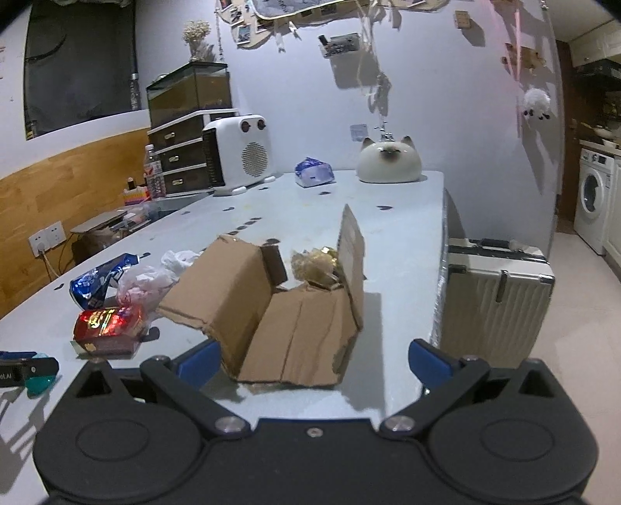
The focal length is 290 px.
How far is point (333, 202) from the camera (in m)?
0.60
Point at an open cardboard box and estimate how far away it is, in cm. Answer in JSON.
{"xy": [294, 322], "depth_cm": 24.6}
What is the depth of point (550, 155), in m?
0.62
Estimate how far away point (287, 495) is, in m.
0.04
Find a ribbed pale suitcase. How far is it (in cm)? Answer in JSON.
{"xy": [493, 299], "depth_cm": 69.4}
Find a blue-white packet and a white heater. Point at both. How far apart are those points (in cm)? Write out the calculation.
Blue-white packet: pixel (313, 171), depth: about 74.7 cm
White heater: pixel (238, 155), depth: about 79.1 cm
Gap across the image: about 23.5 cm
Depth gap = 79.1 - 74.7 = 4.4 cm
Straight-line distance = sqrt(gap across the image^2 + depth gap^2) = sqrt(23.5^2 + 4.4^2) = 23.9 cm
